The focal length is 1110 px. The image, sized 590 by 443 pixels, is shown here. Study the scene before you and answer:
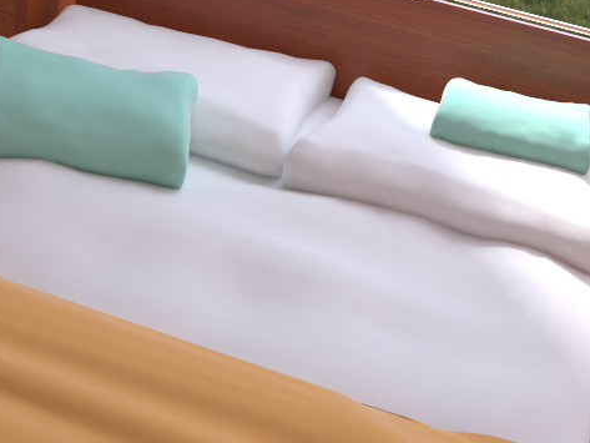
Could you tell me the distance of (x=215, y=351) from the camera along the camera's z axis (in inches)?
59.2

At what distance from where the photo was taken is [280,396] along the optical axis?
1.41 metres

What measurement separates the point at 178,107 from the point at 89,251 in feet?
1.37

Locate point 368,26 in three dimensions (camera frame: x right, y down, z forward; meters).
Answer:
(0.16, -0.44, 2.56)

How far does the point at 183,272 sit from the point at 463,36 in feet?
3.50

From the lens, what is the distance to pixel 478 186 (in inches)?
81.2

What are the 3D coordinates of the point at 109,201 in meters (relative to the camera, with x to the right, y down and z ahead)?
(-0.32, -0.03, 1.87)

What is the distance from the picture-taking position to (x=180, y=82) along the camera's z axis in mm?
2119

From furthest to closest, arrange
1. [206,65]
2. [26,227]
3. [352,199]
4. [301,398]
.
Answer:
[206,65] → [352,199] → [26,227] → [301,398]

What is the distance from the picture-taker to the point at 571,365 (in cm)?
169

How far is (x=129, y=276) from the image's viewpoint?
1685 mm

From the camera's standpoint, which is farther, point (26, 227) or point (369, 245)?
point (369, 245)

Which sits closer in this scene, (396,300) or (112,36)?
(396,300)

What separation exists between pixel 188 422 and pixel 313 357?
0.27 metres

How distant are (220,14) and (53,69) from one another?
694 millimetres

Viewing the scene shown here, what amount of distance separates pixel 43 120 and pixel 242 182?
0.39m

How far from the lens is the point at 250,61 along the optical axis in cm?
243

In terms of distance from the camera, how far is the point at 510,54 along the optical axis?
2483 mm

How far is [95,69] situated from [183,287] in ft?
2.00

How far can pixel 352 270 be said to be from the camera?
183cm

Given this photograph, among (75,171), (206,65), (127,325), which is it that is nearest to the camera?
(127,325)

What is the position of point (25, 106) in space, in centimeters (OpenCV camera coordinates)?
(-48, -20, 195)

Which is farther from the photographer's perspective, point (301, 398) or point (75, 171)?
point (75, 171)
